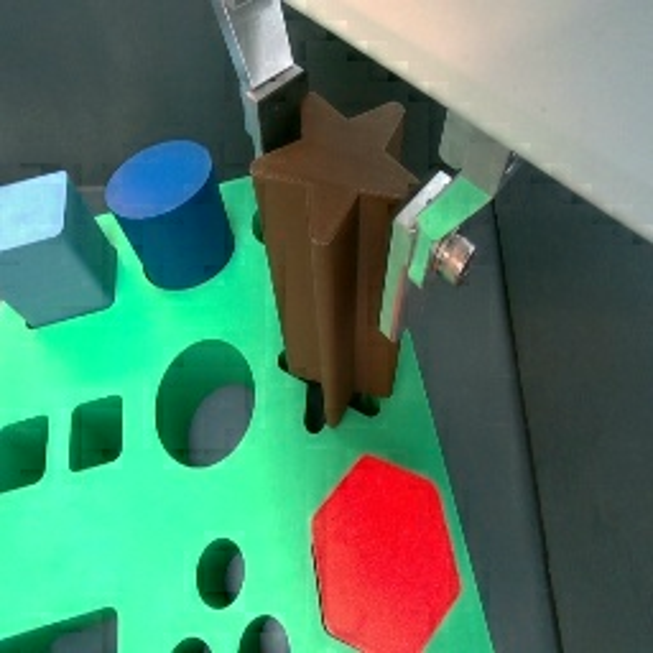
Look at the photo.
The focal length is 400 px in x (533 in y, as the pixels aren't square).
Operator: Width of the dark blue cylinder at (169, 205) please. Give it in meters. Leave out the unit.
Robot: 0.048
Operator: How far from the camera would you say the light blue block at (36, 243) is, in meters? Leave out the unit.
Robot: 0.187
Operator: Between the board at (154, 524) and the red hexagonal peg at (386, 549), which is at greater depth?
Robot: board
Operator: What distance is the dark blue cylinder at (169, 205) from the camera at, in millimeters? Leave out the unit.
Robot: 189
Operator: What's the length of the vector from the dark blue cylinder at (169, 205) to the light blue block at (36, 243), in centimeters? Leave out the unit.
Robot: 6.4
